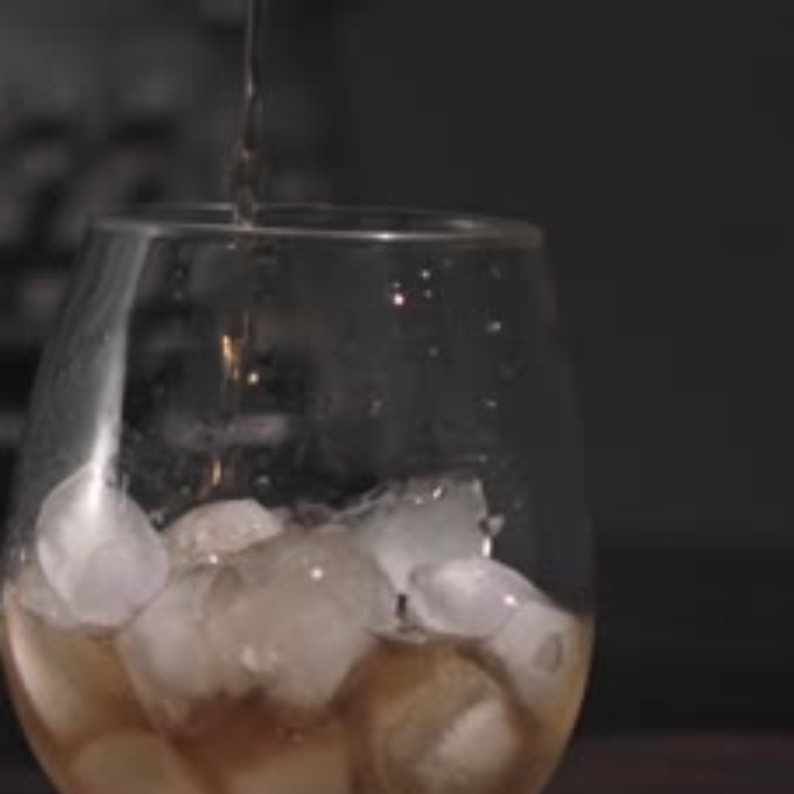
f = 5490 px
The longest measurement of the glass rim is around 7 cm.
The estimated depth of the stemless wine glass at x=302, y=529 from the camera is 85 cm.
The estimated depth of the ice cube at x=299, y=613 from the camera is 83 cm.
